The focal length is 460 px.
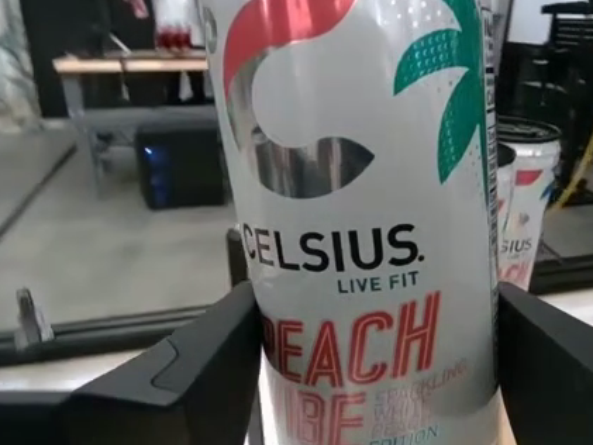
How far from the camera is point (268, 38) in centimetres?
6.9

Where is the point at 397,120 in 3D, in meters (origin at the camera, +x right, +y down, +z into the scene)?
(0.016, -0.016, 0.069)

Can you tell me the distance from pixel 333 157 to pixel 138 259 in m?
2.49

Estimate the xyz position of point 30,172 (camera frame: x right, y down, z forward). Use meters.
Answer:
(-2.108, -0.398, 3.726)

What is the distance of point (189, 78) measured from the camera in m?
3.28

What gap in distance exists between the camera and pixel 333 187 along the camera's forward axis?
7.2 cm

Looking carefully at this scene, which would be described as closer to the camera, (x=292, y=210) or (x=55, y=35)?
(x=292, y=210)

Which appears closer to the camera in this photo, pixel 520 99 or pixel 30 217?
pixel 30 217

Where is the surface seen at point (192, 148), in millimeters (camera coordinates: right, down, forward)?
(-649, -465, 2905)

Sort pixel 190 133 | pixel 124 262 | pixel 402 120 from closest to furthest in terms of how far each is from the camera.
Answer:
1. pixel 402 120
2. pixel 124 262
3. pixel 190 133

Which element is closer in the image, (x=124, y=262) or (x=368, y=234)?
(x=368, y=234)

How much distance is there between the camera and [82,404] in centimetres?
3.9

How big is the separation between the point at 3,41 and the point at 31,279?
291.5cm

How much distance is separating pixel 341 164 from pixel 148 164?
3008 millimetres

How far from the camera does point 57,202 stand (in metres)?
3.17

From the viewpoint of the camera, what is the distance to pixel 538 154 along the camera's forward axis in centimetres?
22.0

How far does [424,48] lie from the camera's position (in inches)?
2.64

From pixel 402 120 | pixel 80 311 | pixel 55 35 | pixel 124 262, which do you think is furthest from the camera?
pixel 55 35

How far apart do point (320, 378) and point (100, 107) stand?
11.130 feet

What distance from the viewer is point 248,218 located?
8.3 centimetres

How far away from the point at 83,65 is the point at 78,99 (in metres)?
0.29

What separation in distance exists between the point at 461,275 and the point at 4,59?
5.07m

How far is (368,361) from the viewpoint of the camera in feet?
0.26
